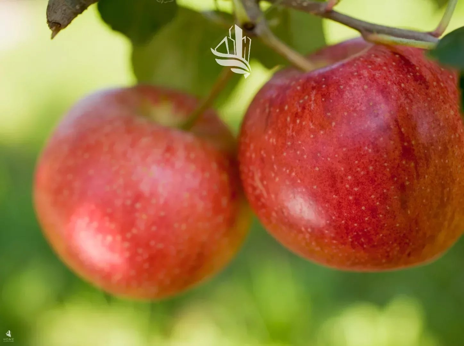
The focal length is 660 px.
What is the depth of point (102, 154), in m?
0.23
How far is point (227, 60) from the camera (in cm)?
21.2
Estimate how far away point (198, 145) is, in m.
0.23
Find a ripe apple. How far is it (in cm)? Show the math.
Position in the image: (141, 193)
Endpoints: (65, 117), (217, 269)
Size in pixels = √((217 − 65)² + (269 − 117)²) = 215 px
Actual size ≈ 7.6 cm
Distance = focal length × actual size / size in pixels = 660 × 7.6 / 215 = 23.3 cm
